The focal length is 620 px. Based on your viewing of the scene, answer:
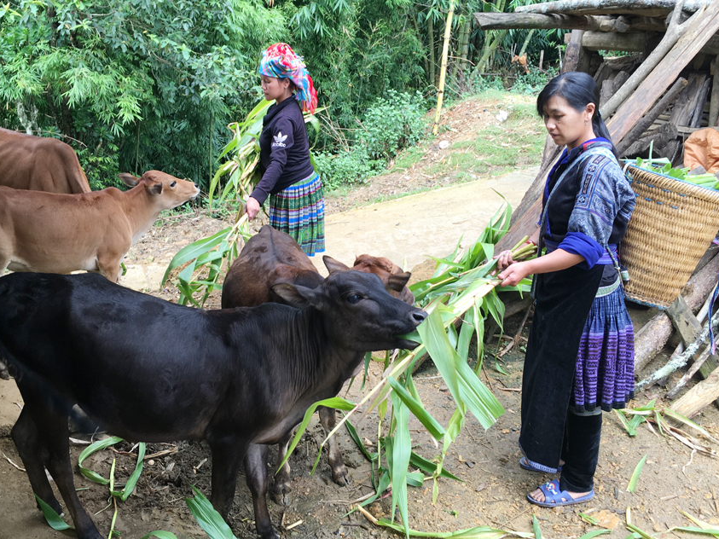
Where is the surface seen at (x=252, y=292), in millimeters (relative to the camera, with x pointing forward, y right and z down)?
(3832, -664, 145)

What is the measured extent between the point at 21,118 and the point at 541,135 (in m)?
8.70

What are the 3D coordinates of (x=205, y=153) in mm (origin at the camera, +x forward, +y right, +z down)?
(10686, -2649, -2008)

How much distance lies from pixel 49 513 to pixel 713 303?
4694mm

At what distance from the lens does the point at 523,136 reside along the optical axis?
11729 millimetres

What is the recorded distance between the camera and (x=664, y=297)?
3.41m

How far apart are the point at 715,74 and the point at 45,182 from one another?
6398 mm

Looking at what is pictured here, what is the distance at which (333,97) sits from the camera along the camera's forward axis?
526 inches

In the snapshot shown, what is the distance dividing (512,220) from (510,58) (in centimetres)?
1273

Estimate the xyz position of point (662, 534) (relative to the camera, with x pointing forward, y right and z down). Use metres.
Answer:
(3.46, 1.65, 1.44)

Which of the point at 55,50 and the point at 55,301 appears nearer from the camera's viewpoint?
the point at 55,301

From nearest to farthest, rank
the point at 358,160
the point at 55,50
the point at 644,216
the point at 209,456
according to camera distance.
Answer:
the point at 644,216 < the point at 209,456 < the point at 55,50 < the point at 358,160

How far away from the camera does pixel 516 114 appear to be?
41.6 feet

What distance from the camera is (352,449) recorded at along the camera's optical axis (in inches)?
162

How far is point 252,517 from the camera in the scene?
3539mm

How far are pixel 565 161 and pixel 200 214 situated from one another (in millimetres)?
7728

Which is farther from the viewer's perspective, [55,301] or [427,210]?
[427,210]

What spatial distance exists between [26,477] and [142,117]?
6862 mm

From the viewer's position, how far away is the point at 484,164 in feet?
35.3

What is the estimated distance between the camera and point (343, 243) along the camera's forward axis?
299 inches

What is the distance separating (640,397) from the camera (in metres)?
4.62

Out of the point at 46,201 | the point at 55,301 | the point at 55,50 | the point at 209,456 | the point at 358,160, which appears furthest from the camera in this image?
the point at 358,160

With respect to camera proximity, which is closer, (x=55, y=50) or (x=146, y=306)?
(x=146, y=306)
